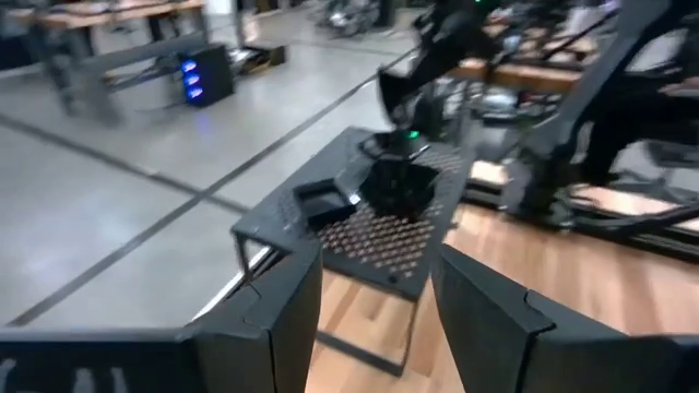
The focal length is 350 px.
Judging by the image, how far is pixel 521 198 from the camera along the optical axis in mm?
678

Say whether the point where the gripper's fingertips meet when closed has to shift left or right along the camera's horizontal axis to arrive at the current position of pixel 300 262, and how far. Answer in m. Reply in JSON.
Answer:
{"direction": "left", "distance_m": 0.023}

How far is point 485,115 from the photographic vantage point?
254.8cm

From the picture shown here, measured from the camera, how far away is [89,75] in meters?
2.696

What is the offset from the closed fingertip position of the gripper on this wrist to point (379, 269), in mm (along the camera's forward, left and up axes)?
(253, -19, -52)

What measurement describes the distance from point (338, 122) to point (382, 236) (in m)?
2.808

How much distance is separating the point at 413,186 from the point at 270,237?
0.185 meters

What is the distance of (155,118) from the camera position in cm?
311.8

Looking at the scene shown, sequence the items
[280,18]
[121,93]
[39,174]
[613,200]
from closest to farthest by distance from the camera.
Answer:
[613,200], [39,174], [121,93], [280,18]

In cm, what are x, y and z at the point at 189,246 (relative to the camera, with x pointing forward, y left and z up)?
(182.0, 83.7, -24.1)

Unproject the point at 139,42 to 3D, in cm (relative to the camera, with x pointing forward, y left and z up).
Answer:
(314.6, 190.8, 141.7)

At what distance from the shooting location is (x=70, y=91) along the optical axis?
2.955 m

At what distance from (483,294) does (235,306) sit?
5.0 cm

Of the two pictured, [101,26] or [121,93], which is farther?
[121,93]

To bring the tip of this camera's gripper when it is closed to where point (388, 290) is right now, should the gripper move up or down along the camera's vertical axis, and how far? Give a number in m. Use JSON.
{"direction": "down", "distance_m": 0.071}

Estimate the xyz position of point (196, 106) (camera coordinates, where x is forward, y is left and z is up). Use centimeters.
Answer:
(334.4, 147.7, 88.5)

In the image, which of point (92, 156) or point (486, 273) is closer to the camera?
point (486, 273)

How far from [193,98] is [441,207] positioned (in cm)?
338.8

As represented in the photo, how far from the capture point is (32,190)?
7.249ft

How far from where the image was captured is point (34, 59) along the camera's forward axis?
3811 mm

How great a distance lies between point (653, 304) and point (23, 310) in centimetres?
211.1

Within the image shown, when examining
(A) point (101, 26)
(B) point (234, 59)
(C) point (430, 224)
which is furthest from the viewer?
(B) point (234, 59)

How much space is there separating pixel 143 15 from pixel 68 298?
93.87 inches

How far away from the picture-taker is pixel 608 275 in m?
0.556

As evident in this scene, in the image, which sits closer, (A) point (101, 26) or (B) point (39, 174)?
(B) point (39, 174)

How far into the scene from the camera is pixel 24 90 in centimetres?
355.8

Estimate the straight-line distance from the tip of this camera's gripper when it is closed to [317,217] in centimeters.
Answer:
29.6
